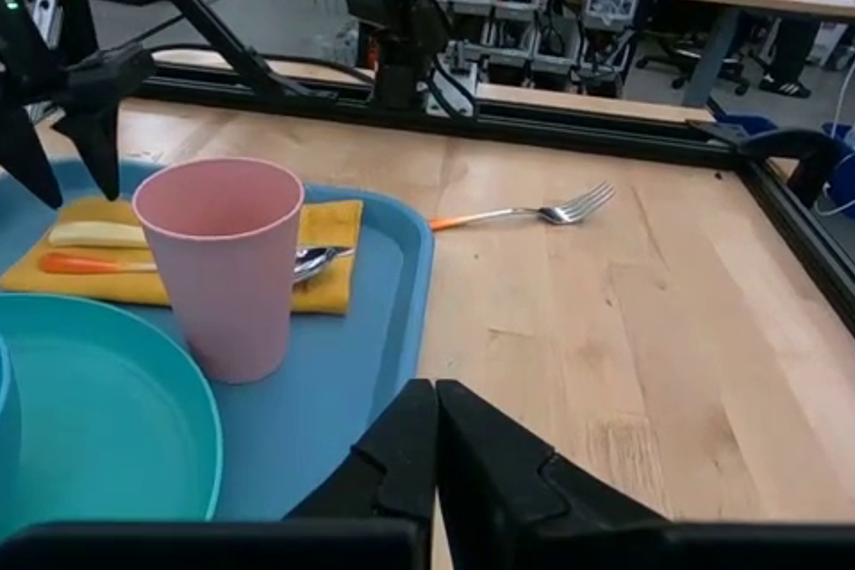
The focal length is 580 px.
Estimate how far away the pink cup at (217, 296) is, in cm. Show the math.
Actual size: about 12.0 cm
Edges: (217, 159), (217, 379)
Size in the image = 379 - 159 = 220 px
Depth = focal length * actual size / size in the image = 580 * 12.0 / 220 = 31.6 cm
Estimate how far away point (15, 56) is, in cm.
36.6
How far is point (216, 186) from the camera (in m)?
0.31
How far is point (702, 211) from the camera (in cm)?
53.7
